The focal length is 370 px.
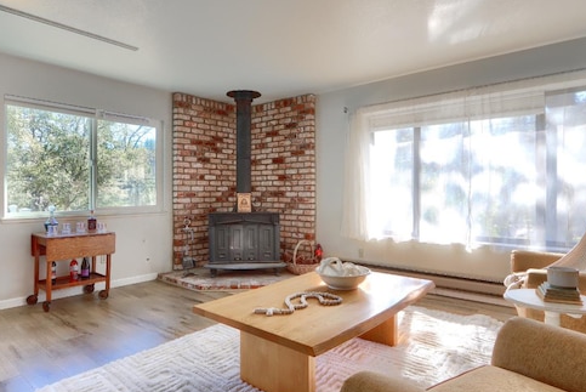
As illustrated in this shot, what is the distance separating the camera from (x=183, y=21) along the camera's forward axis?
2.63 metres

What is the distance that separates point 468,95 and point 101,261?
412 centimetres

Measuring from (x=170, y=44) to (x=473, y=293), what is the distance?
3619 millimetres

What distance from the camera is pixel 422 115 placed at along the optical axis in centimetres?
395

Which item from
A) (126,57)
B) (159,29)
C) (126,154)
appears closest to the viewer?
(159,29)

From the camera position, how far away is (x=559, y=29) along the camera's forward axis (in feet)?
9.91

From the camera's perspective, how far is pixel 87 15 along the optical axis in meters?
2.47

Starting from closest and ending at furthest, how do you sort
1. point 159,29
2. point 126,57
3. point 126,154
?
point 159,29 → point 126,57 → point 126,154

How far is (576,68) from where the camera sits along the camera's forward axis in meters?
3.20

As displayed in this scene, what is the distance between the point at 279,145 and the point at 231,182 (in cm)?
91

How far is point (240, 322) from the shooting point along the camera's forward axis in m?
1.74

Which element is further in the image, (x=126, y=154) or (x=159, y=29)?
(x=126, y=154)

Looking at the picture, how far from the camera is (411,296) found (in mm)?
2250

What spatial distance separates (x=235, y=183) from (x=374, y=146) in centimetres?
193

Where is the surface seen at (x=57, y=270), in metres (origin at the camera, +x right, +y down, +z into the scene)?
(-2.35, 0.74, 3.50)

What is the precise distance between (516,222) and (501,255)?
33 centimetres

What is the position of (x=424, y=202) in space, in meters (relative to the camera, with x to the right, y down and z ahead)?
(1.37, 0.07, 3.97)

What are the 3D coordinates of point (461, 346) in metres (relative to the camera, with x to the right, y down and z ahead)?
(1.12, 1.00, 2.51)

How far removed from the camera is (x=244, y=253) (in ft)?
14.7

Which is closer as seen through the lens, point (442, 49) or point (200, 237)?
point (442, 49)

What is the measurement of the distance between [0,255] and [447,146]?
172 inches

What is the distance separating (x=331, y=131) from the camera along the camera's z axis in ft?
15.2

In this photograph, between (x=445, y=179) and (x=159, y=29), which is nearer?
(x=159, y=29)
